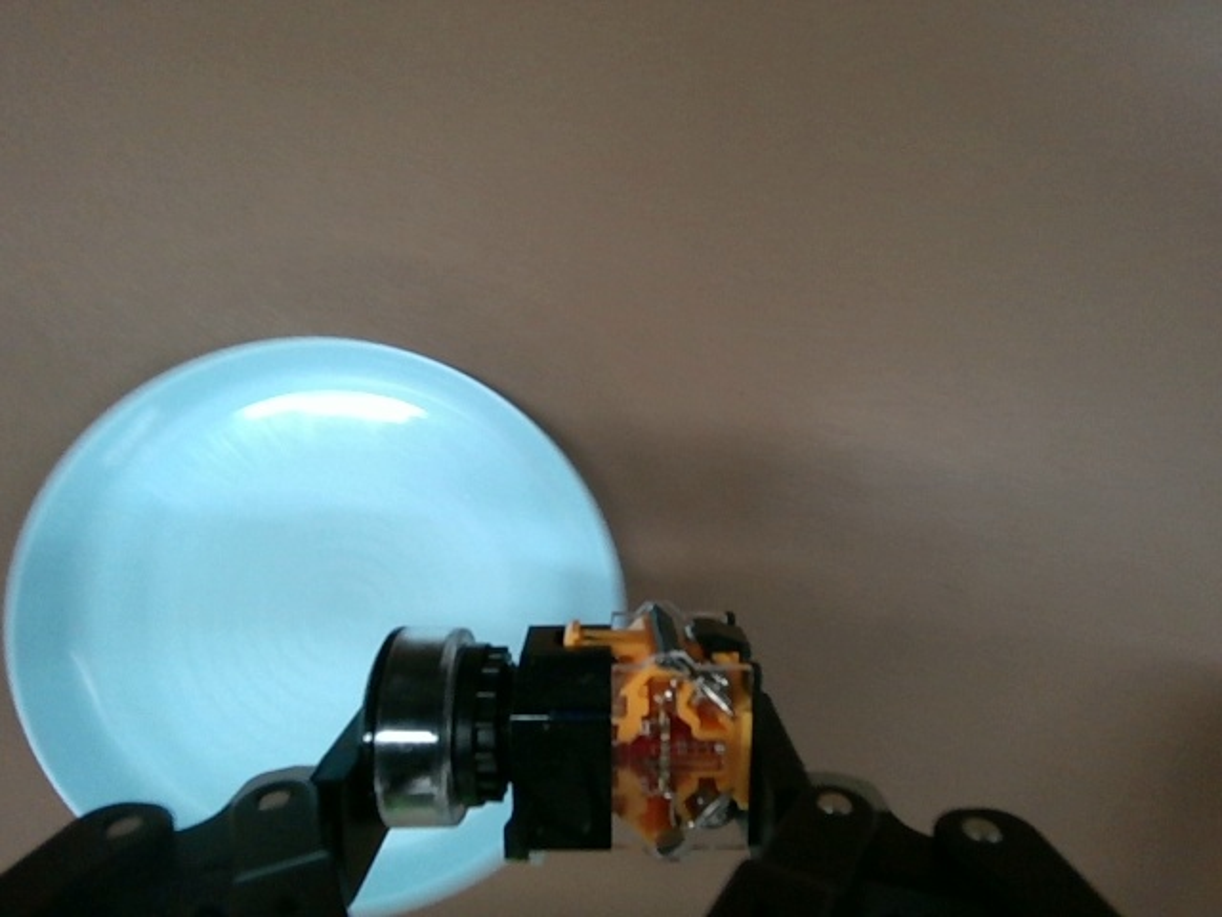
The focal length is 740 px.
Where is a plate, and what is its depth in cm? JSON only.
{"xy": [294, 497], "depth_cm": 23.8}
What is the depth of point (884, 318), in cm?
26.6
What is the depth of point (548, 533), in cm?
24.6
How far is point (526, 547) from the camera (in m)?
0.25
